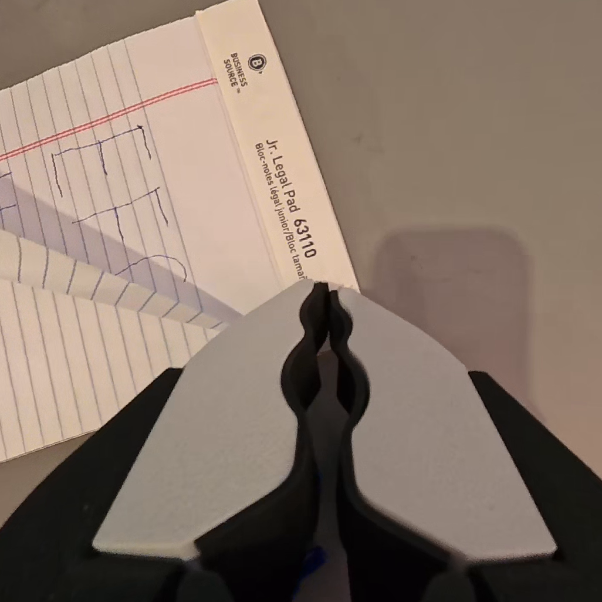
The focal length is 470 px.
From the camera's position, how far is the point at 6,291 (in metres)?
0.166

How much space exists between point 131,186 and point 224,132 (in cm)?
3.6

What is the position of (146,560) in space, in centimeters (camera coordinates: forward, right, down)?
(6.1, -2.0, 3.4)

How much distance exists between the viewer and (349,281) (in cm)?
14.8

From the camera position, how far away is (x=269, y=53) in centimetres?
16.9

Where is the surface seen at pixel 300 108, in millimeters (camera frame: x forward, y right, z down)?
(166, 0, -65)

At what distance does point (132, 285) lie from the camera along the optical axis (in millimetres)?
160

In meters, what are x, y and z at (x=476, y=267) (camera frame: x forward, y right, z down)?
(0.146, 0.055, -0.010)

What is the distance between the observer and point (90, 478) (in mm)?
72

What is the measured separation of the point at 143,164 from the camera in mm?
168

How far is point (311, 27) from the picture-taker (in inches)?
6.76

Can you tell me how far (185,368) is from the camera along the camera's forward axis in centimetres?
9.5

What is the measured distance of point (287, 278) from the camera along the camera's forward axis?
5.97 inches
